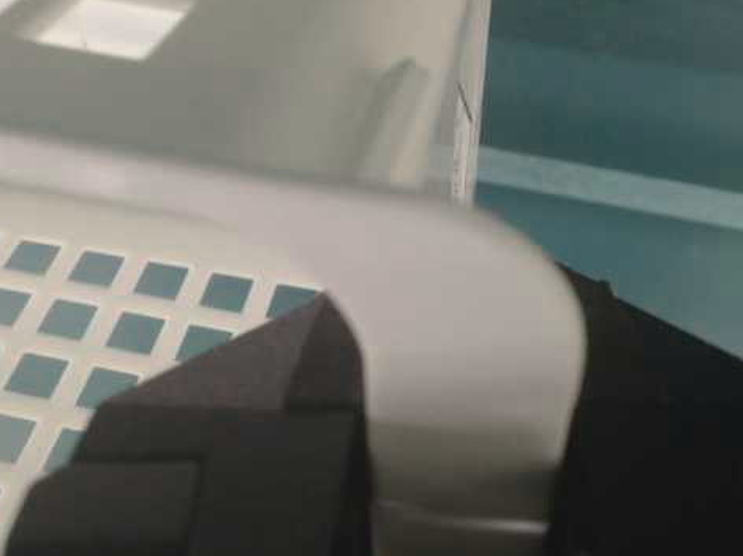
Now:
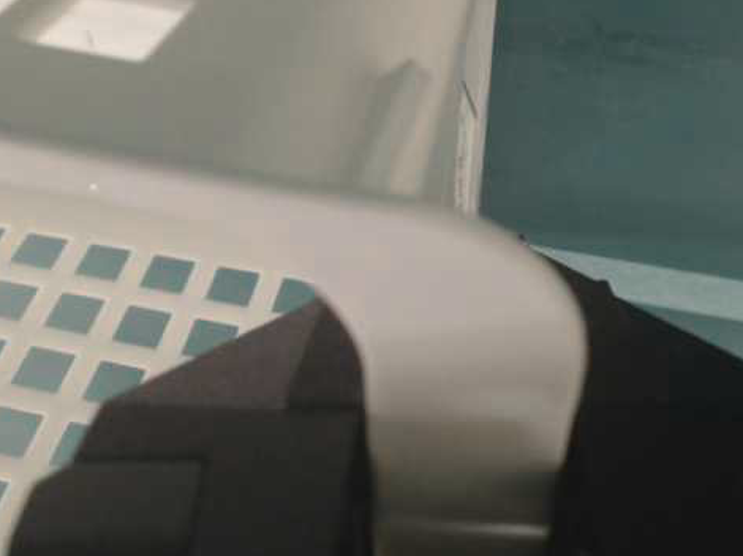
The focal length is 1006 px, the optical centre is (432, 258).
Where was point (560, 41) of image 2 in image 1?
out of view
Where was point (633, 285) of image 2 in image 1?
[608, 190]
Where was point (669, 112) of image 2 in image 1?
[641, 43]
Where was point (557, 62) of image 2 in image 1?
[553, 0]
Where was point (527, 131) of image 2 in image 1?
[527, 58]
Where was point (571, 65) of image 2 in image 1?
[564, 3]
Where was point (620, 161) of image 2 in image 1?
[601, 84]
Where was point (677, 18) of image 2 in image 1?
out of view
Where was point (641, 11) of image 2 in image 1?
out of view
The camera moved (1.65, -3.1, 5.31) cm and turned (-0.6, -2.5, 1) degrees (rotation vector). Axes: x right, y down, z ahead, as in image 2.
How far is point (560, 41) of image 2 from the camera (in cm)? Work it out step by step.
In image 1: out of view, so can't triangulate
Depth ≈ 21.4 cm
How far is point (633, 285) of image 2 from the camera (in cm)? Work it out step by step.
In image 1: (608, 190)
Lens distortion: small
With the camera's turn undone = (608, 190) rotated by (0.6, 2.5, -1) degrees = (652, 175)
Disparity in y = 175 - 285 = -110 px
Pixels from centre = 175 - 258 = -83 px
Depth = (focal length * move down - pixels from centre * move ahead) / disparity = (1006 * (-3.1) - (-83) * 5.31) / (-110) = (-3118.6 - (-440.73)) / (-110) = -2677.87 / (-110) = 24.3 cm
